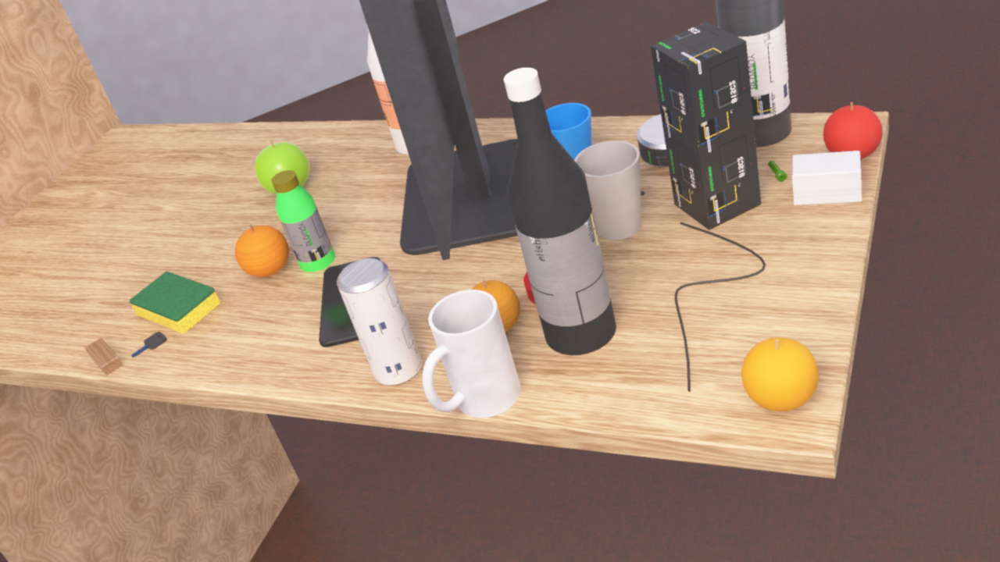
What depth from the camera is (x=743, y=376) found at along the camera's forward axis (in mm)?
962

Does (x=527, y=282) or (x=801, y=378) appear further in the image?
(x=527, y=282)

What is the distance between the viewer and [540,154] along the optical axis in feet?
3.182

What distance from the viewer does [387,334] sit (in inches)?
42.27

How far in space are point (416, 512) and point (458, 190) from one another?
1033 millimetres

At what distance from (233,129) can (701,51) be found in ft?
2.823

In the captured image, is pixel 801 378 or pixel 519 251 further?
pixel 519 251

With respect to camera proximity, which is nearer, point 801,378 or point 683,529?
point 801,378

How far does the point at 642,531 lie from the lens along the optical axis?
204.6 cm

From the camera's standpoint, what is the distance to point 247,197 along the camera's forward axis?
1506 mm

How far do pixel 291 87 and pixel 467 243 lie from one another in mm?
2769

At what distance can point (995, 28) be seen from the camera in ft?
10.537

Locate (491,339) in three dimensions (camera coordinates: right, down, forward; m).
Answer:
(-0.008, 0.055, 1.002)

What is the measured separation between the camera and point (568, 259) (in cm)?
101.9

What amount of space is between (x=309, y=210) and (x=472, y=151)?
20.9 centimetres

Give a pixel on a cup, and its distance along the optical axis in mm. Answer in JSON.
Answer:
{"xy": [614, 188], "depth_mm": 1179}

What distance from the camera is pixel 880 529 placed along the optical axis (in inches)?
76.05

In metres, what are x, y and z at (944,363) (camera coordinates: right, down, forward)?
(0.918, 0.170, 2.210)
